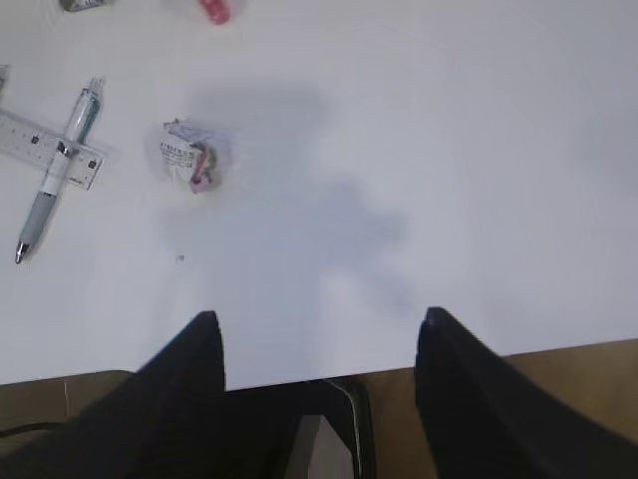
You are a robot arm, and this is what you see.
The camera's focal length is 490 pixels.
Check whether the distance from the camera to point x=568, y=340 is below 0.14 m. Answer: No
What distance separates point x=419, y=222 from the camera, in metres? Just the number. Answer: 0.343
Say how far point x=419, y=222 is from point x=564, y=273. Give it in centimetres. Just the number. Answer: 10.1
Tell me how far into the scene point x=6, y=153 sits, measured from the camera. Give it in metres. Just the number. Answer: 0.381
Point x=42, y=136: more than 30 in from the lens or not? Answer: No
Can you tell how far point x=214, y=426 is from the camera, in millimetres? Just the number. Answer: 112
